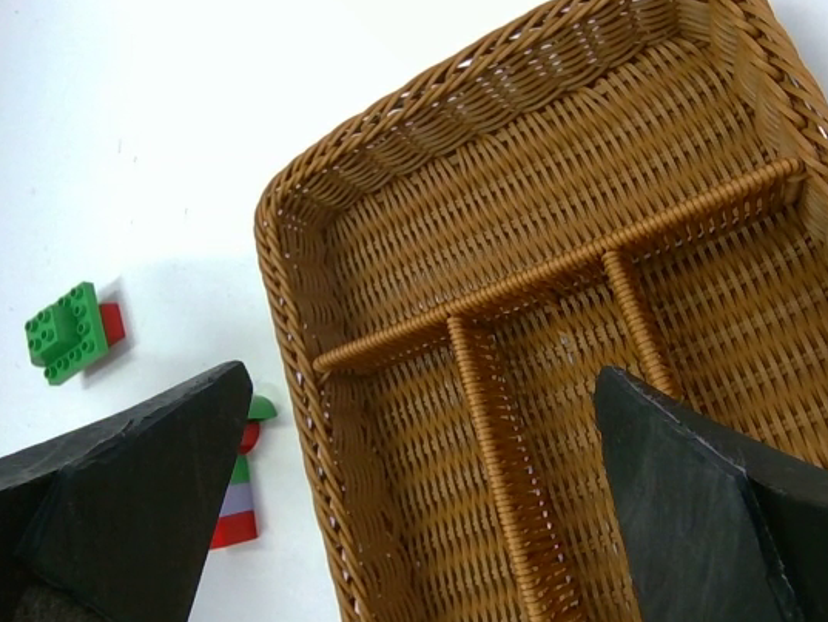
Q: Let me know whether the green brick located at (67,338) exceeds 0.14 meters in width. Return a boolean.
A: False
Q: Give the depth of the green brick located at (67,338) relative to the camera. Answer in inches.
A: It's roughly 18.5 inches from the lens.
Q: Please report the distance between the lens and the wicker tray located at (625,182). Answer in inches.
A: The wicker tray located at (625,182) sits about 12.9 inches away.
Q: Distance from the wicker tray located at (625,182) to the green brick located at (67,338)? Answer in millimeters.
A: approx 427 millimeters
